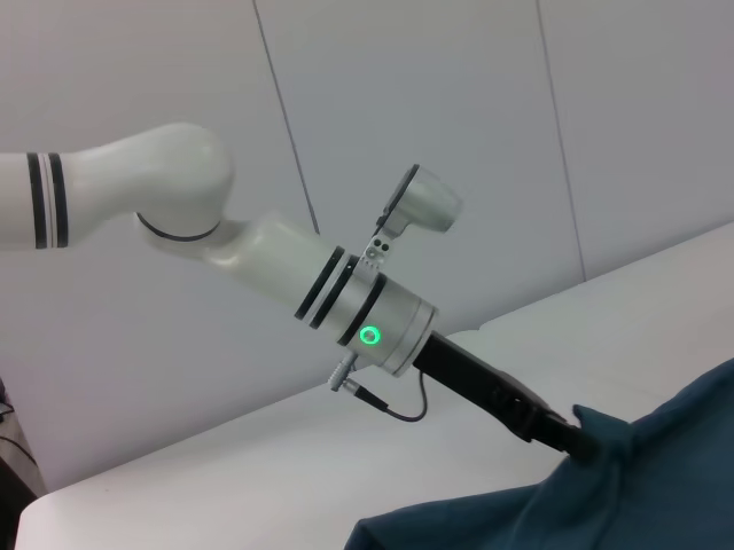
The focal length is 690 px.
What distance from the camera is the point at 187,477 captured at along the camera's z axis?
0.739 m

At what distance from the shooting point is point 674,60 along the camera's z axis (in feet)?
3.146

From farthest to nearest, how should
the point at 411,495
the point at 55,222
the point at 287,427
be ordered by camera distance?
the point at 287,427
the point at 411,495
the point at 55,222

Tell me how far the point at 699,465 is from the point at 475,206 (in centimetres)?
46.0

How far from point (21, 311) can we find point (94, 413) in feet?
0.465

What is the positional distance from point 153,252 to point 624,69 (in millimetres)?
652

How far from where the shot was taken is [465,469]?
2.024 feet

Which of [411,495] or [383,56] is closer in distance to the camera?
[411,495]

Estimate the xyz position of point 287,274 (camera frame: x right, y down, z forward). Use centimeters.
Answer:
(-6.0, -0.2, 47.4)

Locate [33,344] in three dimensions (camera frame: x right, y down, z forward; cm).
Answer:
(-37.0, 7.3, 76.2)

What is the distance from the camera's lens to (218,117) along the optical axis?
776mm

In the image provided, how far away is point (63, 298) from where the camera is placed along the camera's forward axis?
0.764 meters

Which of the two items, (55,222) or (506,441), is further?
(506,441)

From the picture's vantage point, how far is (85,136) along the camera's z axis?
2.416 ft

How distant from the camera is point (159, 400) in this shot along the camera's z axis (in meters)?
0.824

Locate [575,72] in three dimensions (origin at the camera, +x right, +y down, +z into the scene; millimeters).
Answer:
(262, -267, 913)

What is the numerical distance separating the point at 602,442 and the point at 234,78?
1.756 ft

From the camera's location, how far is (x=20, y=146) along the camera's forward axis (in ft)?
2.356

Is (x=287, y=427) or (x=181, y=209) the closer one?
(x=181, y=209)

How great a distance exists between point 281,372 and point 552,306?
37.6cm

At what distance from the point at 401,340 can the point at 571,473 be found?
0.171 meters

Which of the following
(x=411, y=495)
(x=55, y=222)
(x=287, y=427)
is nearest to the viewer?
(x=55, y=222)

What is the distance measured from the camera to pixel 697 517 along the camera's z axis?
0.483 metres
